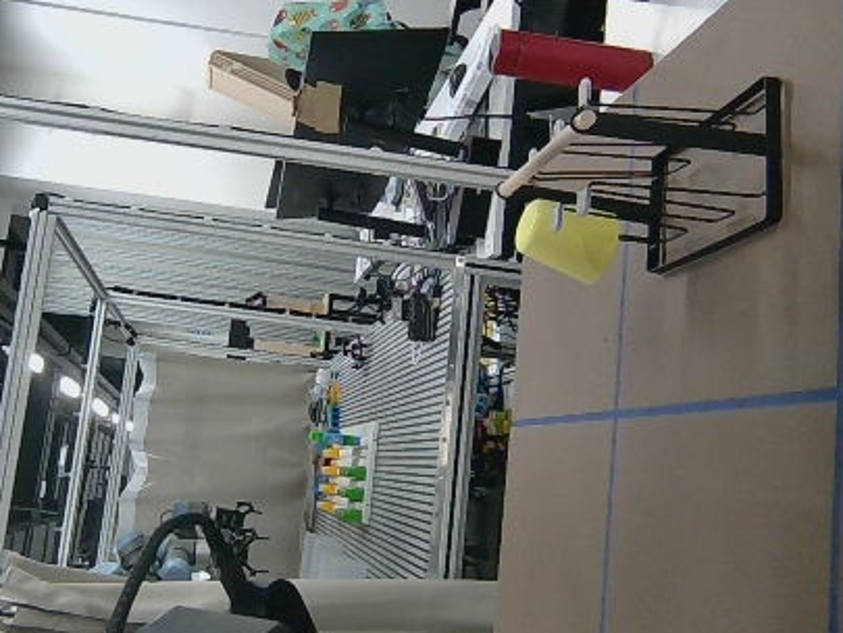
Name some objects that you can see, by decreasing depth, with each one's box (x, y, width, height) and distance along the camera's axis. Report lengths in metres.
1. red cylinder: [491, 29, 163, 63]; 1.370 m
2. black wire rack: [518, 77, 265, 196]; 0.958 m
3. yellow cup: [514, 200, 106, 85]; 0.954 m

